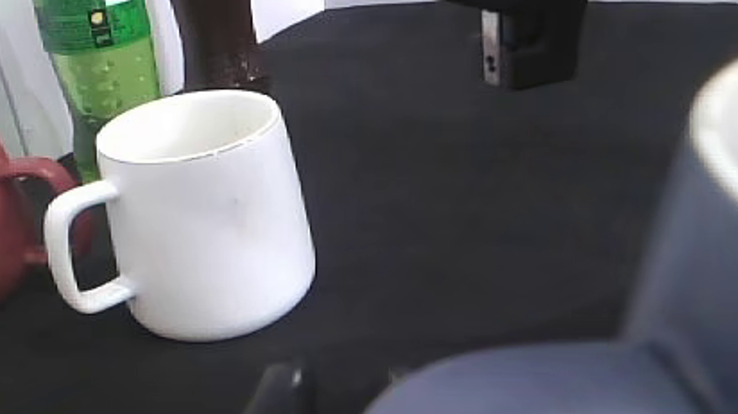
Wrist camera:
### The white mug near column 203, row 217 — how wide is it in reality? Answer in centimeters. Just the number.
11.1

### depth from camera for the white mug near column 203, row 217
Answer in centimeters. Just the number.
36.2

